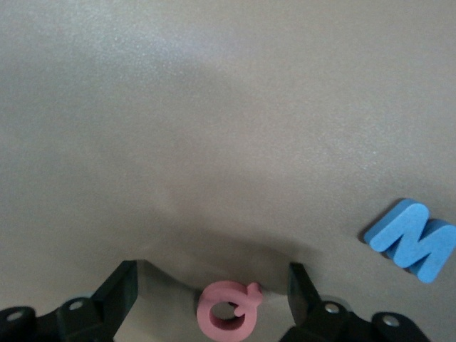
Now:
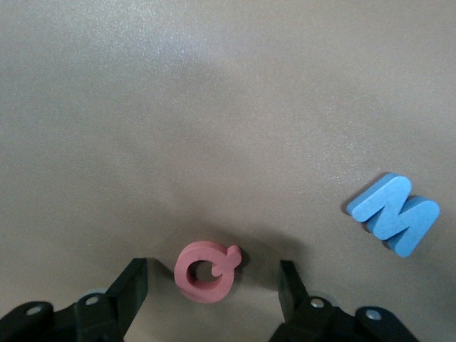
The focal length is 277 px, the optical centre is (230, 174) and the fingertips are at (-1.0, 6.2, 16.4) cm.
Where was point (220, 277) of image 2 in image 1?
[243, 317]
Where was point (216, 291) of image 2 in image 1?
[240, 330]
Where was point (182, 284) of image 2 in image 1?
[204, 326]
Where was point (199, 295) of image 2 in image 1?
[223, 335]
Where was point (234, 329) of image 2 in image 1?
out of view
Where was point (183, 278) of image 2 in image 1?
[206, 320]
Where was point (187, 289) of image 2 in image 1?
[211, 331]
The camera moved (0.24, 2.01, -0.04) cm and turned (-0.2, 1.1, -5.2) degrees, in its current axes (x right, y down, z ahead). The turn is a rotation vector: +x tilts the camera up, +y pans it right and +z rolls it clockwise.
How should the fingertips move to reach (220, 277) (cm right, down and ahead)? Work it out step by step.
In image 1: (243, 317)
Lens distortion: small
Corrected for the turn = (243, 317) rotated by (0.2, -1.1, 5.2) degrees = (225, 316)
Parallax in y = 316 - 277 = 39 px
Pixels from centre = 316 - 174 = 142 px
Depth = (focal length * move down - pixels from centre * move ahead) / parallax = (277 * 2.01 - 142 * (-0.04)) / 39 = (556.77 - (-5.68)) / 39 = 562.45 / 39 = 14.4 cm
Right of the camera = (x - centre x) * depth / focal length = (220 - 230) * 14.4 / 277 = -0.5 cm
Down from the camera = (y - centre y) * depth / focal length = (277 - 174) * 14.4 / 277 = 5.4 cm
From the fingertips = (right, down, depth) - fingertips = (-0.5, 5.4, 14.4) - (-1.0, 6.2, 16.4) = (0.5, -0.8, -2.0) cm
Between the fingers? yes
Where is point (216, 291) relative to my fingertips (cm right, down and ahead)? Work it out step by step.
In image 1: (240, 330)
Lens distortion: small
Corrected for the turn = (240, 330) rotated by (0.2, -1.1, 5.2) degrees = (221, 329)
Parallax in y = 329 - 291 = 38 px
Pixels from centre = 329 - 174 = 155 px
Depth = (focal length * move down - pixels from centre * move ahead) / parallax = (277 * 2.01 - 155 * (-0.04)) / 38 = (556.77 - (-6.2)) / 38 = 562.97 / 38 = 14.8 cm
Right of the camera = (x - centre x) * depth / focal length = (216 - 230) * 14.8 / 277 = -0.7 cm
Down from the camera = (y - centre y) * depth / focal length = (291 - 174) * 14.8 / 277 = 6.3 cm
From the fingertips = (right, down, depth) - fingertips = (-0.7, 6.3, 14.8) - (-1.0, 6.2, 16.4) = (0.3, 0.1, -1.6) cm
Between the fingers? yes
